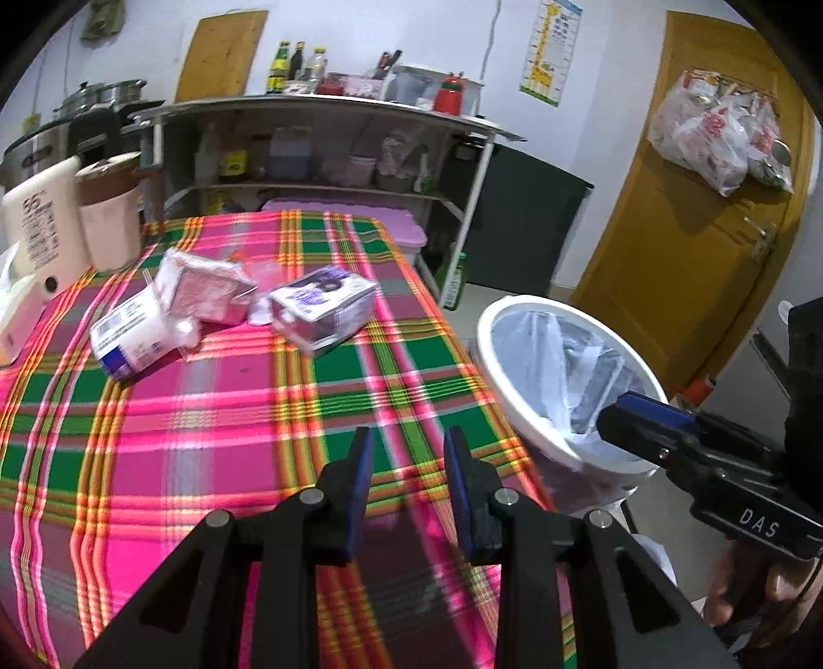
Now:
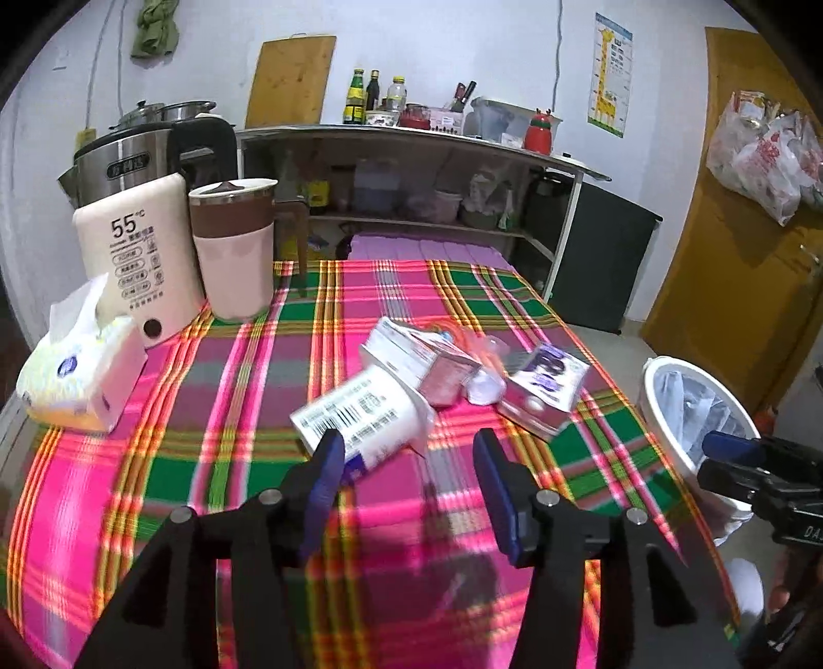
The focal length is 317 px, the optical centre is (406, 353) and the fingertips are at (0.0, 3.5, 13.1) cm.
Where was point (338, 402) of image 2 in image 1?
[115, 312]
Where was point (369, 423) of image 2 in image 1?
[122, 326]
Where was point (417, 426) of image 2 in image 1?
[166, 332]
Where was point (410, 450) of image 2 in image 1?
[180, 357]
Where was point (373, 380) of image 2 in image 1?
[141, 295]
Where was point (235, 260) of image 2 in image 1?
[104, 222]
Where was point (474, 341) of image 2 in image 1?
[257, 267]
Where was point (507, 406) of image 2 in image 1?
[276, 323]
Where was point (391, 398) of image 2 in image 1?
[145, 307]
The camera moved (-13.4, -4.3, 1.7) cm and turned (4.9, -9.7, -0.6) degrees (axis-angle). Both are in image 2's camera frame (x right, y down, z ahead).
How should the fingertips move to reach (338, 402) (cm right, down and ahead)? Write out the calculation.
Same point in image 1: (115, 312)
Lens distortion: too large to triangulate
Depth by eye ≈ 16.2 cm
Right of the camera = (x − centre x) × depth / focal length = (338 − 406) × 16.2 / 317 = -3.5 cm
Down from the camera = (y − centre y) × depth / focal length = (402 − 353) × 16.2 / 317 = 2.5 cm
From the fingertips = (right, down, depth) − fingertips = (-3.5, 2.5, 16.2) − (0.0, 3.5, 13.1) = (-3.5, -1.0, 3.1) cm
Would the fingertips close on that exact spot? no
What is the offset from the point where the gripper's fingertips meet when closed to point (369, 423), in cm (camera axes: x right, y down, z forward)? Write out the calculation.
Same point in image 1: (122, 326)
Lens distortion: too large to triangulate
Depth by eye ≈ 15.8 cm
Right of the camera = (x − centre x) × depth / focal length = (369 − 406) × 15.8 / 317 = -1.8 cm
Down from the camera = (y − centre y) × depth / focal length = (423 − 353) × 15.8 / 317 = 3.5 cm
From the fingertips = (right, down, depth) − fingertips = (-1.8, 3.5, 15.8) − (0.0, 3.5, 13.1) = (-1.8, 0.0, 2.7) cm
Would the fingertips close on that exact spot? no
